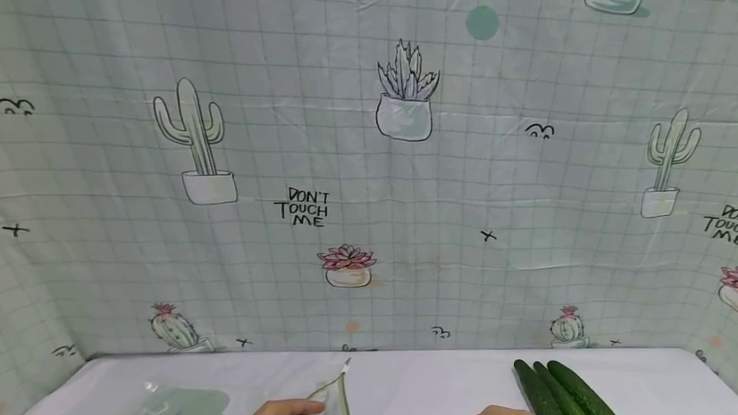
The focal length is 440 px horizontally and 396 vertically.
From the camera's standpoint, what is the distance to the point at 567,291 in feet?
2.093

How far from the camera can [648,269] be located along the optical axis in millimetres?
611

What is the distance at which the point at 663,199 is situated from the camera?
56.9 cm

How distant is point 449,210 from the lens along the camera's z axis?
1.974 feet

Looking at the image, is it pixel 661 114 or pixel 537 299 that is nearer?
pixel 661 114

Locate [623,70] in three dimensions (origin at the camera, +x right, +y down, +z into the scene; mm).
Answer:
(303, -183, 501)

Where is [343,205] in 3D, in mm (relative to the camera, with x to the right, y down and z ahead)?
(-32, -2, 597)

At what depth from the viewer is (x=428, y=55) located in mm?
521

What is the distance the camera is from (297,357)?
698 mm

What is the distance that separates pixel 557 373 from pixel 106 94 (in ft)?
2.312

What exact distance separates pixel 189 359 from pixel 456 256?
0.443m

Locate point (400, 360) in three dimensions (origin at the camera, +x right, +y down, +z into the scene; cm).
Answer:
(5.1, 27.6, 68.6)

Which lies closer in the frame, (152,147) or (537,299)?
(152,147)

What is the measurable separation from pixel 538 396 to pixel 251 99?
22.22 inches

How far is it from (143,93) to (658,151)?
62.8 cm

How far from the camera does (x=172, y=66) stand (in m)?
0.530

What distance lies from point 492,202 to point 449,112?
0.475 feet

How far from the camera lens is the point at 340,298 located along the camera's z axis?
66.4 centimetres

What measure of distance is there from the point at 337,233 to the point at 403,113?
0.657 feet

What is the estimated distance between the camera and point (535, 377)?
59.3 cm
